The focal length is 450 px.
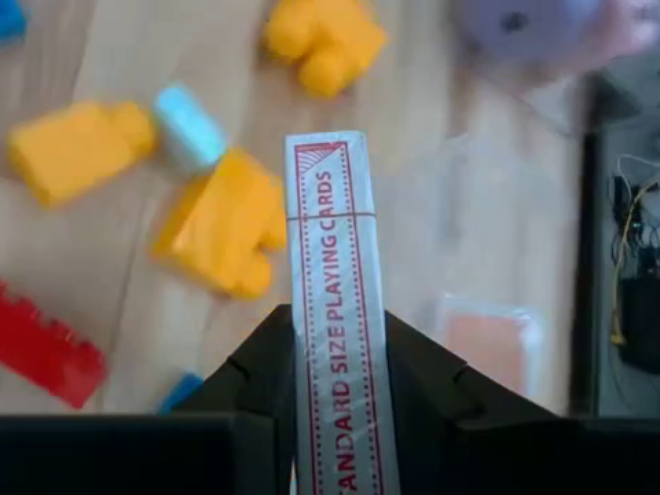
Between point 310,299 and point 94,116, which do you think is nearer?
point 310,299

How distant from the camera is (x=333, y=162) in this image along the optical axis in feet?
0.334

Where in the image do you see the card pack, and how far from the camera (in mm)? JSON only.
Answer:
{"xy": [334, 316], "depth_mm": 89}

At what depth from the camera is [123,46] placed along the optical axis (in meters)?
0.217

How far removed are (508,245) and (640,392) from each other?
2748 millimetres

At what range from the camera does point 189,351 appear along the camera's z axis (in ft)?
0.750

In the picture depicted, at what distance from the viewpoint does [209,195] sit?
20.9 cm

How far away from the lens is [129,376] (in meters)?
0.209

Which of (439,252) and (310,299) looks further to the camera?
(439,252)

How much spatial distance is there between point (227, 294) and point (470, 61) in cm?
30.3

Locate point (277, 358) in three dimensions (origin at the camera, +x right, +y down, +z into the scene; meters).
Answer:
(-0.009, 0.019, 0.076)

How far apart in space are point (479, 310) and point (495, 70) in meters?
0.229

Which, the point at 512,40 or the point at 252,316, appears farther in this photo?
the point at 512,40

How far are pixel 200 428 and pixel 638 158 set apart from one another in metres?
3.513

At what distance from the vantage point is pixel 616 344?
8.209 feet

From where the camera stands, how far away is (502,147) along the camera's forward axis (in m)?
0.422

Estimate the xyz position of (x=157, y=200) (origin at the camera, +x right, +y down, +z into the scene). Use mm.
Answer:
(-89, -24, 223)

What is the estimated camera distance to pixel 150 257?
0.719 ft
